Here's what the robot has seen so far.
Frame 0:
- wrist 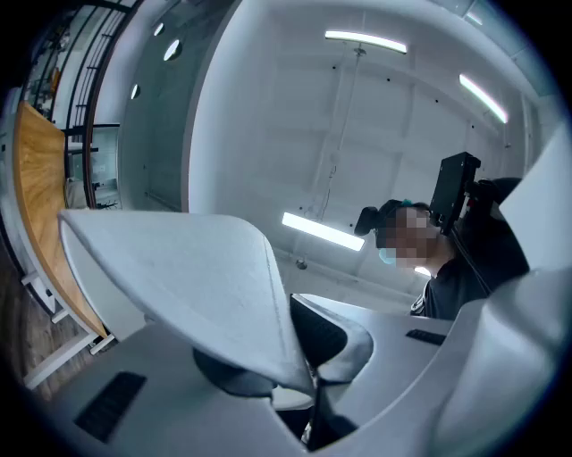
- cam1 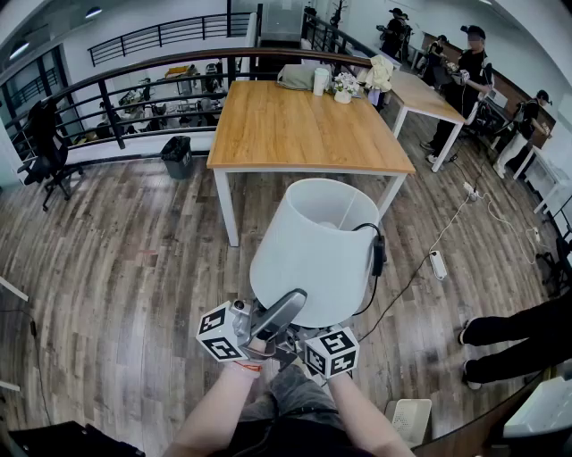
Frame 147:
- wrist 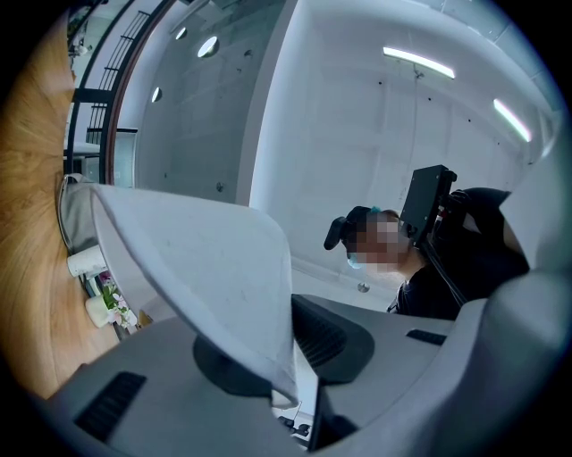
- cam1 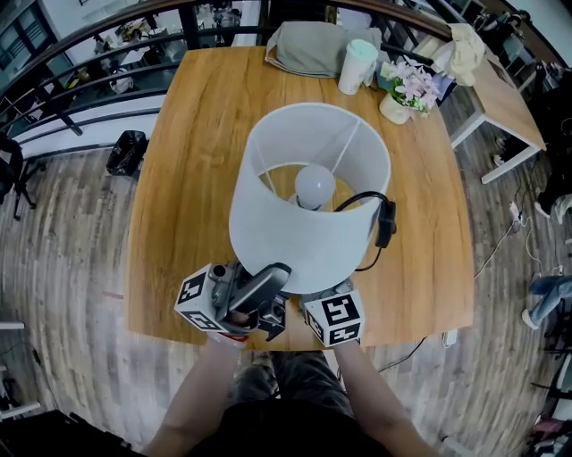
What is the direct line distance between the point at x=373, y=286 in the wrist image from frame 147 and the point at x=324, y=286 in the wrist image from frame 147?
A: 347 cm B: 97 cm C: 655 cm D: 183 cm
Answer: B
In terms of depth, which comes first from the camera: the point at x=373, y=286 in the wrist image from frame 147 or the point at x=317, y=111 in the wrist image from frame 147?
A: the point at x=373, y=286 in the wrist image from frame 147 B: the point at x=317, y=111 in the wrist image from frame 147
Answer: B
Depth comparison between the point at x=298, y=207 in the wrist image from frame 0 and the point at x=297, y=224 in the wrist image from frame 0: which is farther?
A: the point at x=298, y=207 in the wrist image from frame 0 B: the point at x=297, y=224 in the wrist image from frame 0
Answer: A
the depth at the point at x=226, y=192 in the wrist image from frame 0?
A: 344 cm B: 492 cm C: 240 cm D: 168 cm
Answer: C
